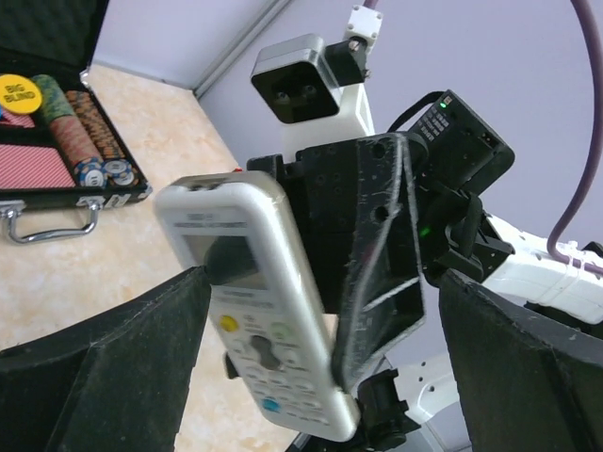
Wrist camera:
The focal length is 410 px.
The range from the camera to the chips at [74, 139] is 528 mm.
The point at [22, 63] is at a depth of 544 mm.
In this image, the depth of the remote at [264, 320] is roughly 148 mm.
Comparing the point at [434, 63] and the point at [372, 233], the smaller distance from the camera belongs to the point at [372, 233].
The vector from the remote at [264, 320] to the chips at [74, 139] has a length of 490 mm.
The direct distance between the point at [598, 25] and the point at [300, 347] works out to 798 mm.
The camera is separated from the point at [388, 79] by 815 mm.
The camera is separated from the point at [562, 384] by 68 mm.
